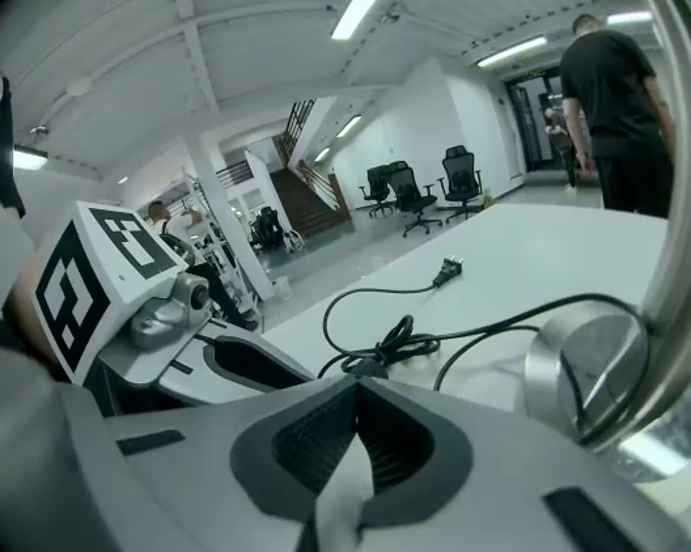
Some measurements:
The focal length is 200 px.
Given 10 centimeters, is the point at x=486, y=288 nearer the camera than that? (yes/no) No
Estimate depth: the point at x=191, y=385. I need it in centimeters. Approximately 7.9 centimeters
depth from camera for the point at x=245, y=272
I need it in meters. Approximately 2.739 meters
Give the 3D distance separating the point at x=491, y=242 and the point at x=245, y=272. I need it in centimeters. Approximately 299.1 centimeters
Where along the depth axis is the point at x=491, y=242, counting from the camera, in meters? Approximately 0.282 meters
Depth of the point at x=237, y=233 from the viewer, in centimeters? Approximately 262.4 centimeters
